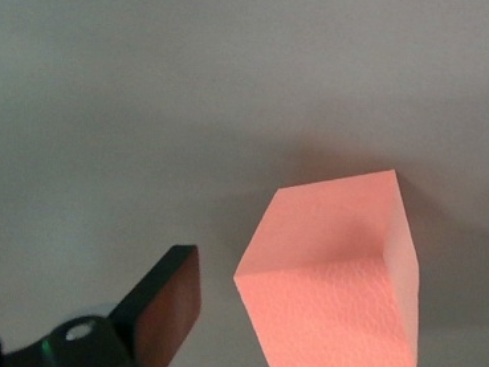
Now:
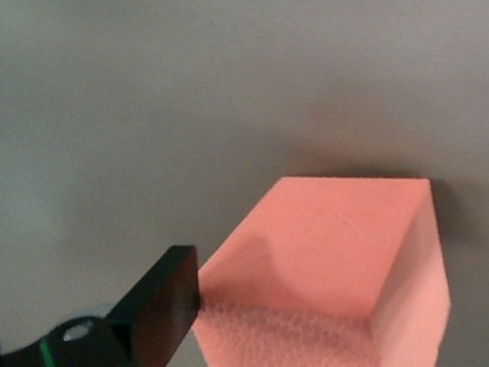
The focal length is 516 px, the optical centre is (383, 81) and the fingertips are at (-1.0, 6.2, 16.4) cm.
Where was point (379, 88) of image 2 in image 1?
[352, 105]
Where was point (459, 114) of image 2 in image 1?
[414, 120]
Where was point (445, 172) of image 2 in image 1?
[408, 164]
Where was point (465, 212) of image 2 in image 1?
[426, 194]
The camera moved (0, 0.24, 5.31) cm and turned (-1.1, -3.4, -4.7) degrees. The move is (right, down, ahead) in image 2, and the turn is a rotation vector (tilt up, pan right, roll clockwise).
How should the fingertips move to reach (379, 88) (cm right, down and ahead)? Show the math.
Match in image 1: (352, 105)
Lens distortion: small
Corrected for the turn = (352, 105) rotated by (1.1, 3.4, 4.7) degrees = (381, 94)
Parallax in y = 94 − 88 = 6 px, too small to triangulate
Depth ≈ 18.2 cm
Right of the camera = (x − centre x) × depth ÷ focal length = (379 − 383) × 18.2 ÷ 516 = -0.1 cm
Down from the camera = (y − centre y) × depth ÷ focal length = (88 − 81) × 18.2 ÷ 516 = 0.2 cm
From the fingertips = (right, down, depth) − fingertips = (-0.1, 0.2, 18.2) − (-1.0, 6.2, 16.4) = (0.9, -6.0, 1.8) cm
Between the fingers? no
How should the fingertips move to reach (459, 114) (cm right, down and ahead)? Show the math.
Match in image 1: (414, 120)
Lens distortion: small
Corrected for the turn = (414, 120) rotated by (1.1, 3.4, 4.7) degrees = (442, 114)
Parallax in x = 442 − 459 = -17 px
Pixels from centre = 442 − 383 = 59 px
Depth = (focal length × move right − pixels from centre × move ahead) ÷ parallax = (516 × 0 − 59 × 5.31) ÷ (-17) = (0 − 313.29) ÷ (-17) = -313.29 ÷ (-17) = 18.4 cm
Right of the camera = (x − centre x) × depth ÷ focal length = (459 − 383) × 18.4 ÷ 516 = 2.7 cm
Down from the camera = (y − centre y) × depth ÷ focal length = (114 − 81) × 18.4 ÷ 516 = 1.2 cm
From the fingertips = (right, down, depth) − fingertips = (2.7, 1.2, 18.4) − (-1.0, 6.2, 16.4) = (3.7, -5.0, 2.0) cm
Between the fingers? no
